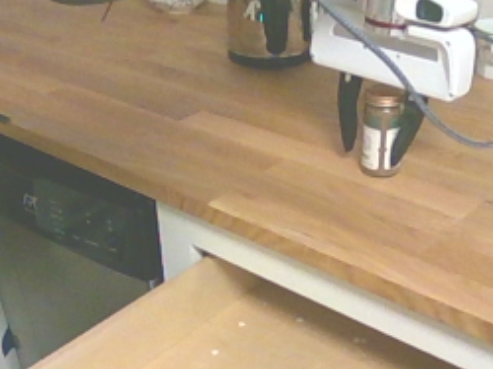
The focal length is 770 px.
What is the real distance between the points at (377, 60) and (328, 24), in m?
0.077
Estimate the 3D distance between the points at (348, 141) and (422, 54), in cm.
15.3
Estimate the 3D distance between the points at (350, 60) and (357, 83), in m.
0.034
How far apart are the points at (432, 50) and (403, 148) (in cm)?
12.1
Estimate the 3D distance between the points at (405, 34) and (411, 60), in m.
0.028
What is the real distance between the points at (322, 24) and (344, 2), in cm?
3.6
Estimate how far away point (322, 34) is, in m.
0.909
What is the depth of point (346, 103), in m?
0.926
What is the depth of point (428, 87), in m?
0.840
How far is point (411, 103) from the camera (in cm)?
86.8
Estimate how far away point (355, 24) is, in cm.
87.5
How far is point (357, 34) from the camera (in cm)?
88.0
